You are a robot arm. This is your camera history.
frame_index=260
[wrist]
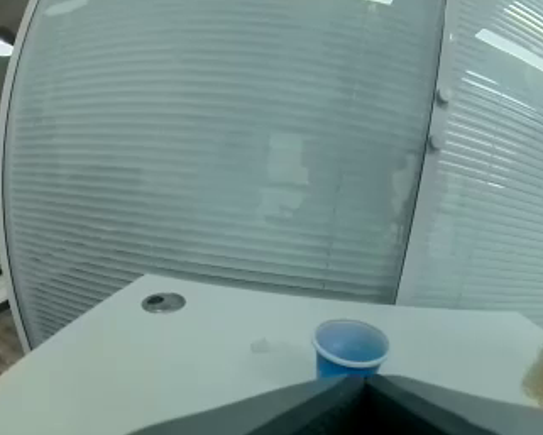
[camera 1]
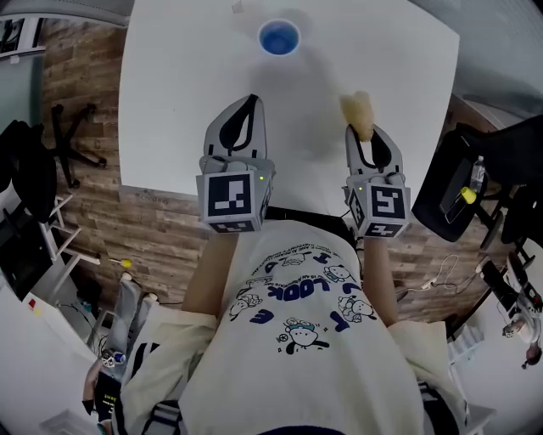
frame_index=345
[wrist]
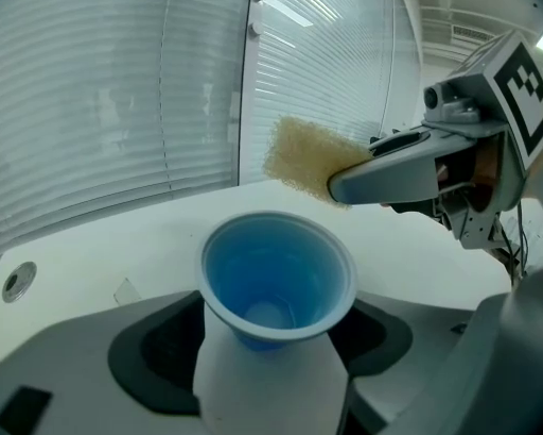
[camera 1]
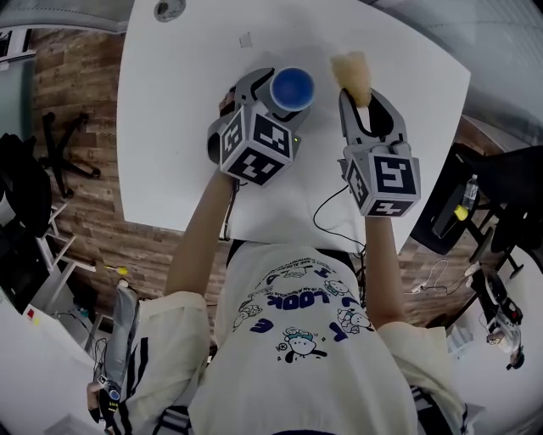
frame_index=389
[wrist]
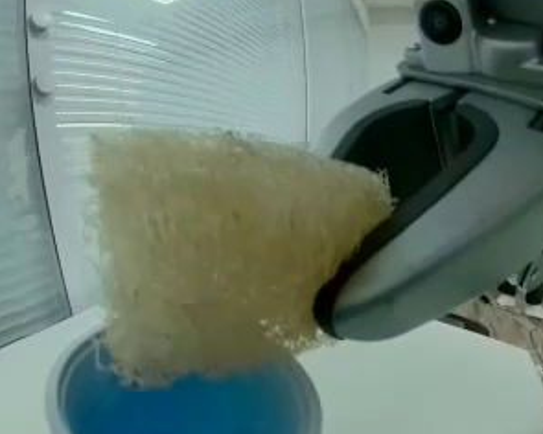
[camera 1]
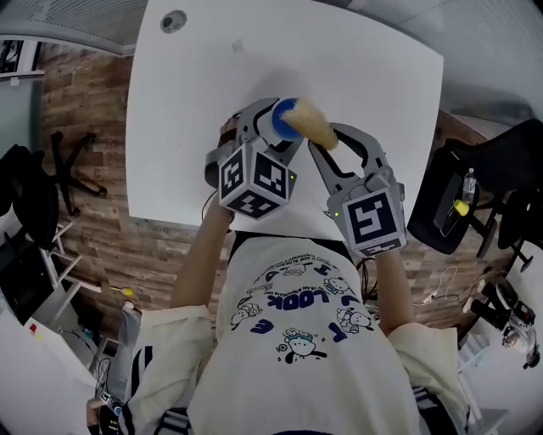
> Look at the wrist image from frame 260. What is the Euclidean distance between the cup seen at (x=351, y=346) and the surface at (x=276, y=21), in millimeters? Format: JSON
{"result_mm": 535}
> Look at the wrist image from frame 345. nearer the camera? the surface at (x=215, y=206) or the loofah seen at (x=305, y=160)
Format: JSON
{"result": "loofah seen at (x=305, y=160)"}
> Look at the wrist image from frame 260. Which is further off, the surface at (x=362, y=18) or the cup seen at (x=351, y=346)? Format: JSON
{"result": "surface at (x=362, y=18)"}
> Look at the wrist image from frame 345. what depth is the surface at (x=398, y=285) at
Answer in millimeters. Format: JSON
{"result_mm": 152}
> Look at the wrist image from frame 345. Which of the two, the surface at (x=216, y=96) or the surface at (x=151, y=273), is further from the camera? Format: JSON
{"result": "surface at (x=216, y=96)"}
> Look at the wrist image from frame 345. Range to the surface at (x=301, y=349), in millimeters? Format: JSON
{"result_mm": 98}
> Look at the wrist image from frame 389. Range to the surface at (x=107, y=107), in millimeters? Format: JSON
{"result_mm": 384}
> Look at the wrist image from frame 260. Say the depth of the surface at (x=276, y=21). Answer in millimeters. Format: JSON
{"result_mm": 428}
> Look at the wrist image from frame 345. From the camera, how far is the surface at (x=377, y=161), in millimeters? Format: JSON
{"result_mm": 92}
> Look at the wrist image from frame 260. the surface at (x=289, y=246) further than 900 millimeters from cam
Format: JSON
{"result": false}
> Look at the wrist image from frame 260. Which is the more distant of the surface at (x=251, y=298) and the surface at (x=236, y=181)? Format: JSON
{"result": "surface at (x=236, y=181)"}
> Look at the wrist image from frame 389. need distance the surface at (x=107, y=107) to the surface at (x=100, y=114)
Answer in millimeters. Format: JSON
{"result_mm": 19}
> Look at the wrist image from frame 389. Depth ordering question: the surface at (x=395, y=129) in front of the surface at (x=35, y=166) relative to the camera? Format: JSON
{"result": true}
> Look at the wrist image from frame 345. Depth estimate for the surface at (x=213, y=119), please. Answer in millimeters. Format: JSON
{"result_mm": 267}
